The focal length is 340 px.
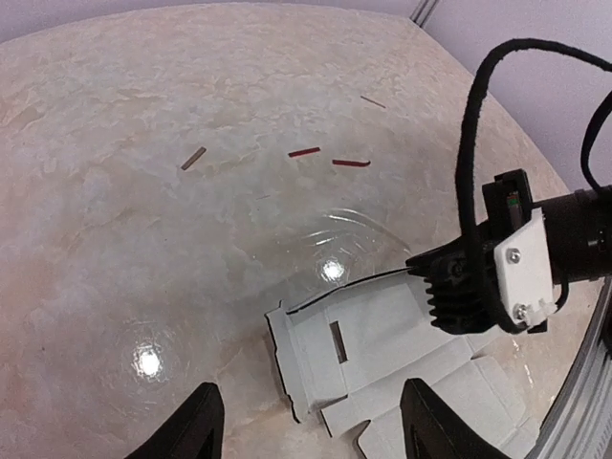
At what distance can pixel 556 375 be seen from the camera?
0.287 m

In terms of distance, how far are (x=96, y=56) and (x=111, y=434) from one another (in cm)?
37.7

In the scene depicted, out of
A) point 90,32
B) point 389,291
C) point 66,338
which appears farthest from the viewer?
point 90,32

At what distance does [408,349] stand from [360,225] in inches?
4.53

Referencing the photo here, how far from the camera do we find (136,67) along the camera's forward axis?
311 mm

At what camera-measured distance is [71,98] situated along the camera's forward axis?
26.4 cm

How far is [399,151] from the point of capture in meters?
0.372

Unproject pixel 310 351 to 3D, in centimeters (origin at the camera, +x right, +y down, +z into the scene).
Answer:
(0.2, 8.5, 22.6)

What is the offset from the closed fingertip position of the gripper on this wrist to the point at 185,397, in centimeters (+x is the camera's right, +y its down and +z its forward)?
(-7.7, 5.3, 9.0)

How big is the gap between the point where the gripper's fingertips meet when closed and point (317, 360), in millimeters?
136

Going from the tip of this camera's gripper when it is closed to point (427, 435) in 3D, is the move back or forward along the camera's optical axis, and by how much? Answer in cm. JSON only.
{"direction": "back", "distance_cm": 2.8}

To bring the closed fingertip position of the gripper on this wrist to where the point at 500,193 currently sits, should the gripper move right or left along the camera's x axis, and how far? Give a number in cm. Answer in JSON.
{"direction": "right", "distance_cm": 11.4}

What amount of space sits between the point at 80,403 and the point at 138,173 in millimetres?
179

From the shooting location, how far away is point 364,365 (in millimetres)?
232

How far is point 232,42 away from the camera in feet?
1.264

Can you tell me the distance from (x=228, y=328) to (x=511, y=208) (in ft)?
0.635

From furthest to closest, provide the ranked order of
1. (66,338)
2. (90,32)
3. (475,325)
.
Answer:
1. (90,32)
2. (66,338)
3. (475,325)

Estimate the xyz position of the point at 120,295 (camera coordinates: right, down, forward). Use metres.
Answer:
(-0.126, 0.044, 0.201)

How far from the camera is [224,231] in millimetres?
251

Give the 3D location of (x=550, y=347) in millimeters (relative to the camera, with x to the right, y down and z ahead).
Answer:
(282, 136, 304)

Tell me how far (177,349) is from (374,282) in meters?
0.160

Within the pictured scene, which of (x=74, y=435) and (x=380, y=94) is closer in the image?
(x=74, y=435)

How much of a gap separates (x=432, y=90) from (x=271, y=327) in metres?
0.460

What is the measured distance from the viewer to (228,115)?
31.4 cm

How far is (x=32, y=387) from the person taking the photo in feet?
0.485

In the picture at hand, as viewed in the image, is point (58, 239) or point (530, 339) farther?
point (530, 339)
